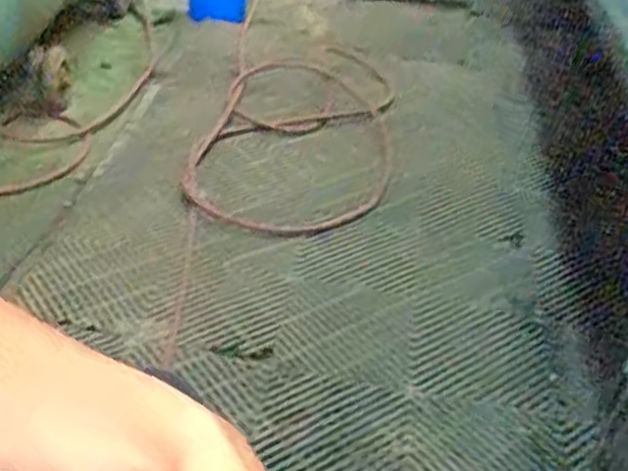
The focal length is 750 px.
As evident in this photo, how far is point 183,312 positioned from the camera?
3.705ft

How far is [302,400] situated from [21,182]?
26.82 inches

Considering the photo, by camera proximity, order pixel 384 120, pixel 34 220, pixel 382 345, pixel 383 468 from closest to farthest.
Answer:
1. pixel 383 468
2. pixel 382 345
3. pixel 34 220
4. pixel 384 120

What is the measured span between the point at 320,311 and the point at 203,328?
0.616 feet

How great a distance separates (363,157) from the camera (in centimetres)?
155.5

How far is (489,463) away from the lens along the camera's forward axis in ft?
3.210

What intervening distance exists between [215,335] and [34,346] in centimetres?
74.4

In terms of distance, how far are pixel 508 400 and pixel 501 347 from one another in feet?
0.282

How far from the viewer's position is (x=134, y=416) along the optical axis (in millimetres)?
351

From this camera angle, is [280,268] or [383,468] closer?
[383,468]

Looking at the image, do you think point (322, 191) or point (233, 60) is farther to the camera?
point (233, 60)

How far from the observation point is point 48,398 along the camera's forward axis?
35.8 cm

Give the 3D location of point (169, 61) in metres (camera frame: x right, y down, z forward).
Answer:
(-0.356, -0.428, 1.833)

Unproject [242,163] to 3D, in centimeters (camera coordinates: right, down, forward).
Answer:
(-14.5, -14.7, 152.4)

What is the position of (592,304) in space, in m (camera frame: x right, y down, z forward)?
(0.394, 0.098, 1.077)

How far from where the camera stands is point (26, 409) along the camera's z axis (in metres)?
0.359

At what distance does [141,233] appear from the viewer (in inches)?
50.28

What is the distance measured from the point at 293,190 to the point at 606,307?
616mm

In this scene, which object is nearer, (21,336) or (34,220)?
(21,336)

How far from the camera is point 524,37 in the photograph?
7.063 ft

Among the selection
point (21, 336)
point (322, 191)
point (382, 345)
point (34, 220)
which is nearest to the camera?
point (21, 336)

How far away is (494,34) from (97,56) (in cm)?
110.3

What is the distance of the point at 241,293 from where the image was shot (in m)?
1.181
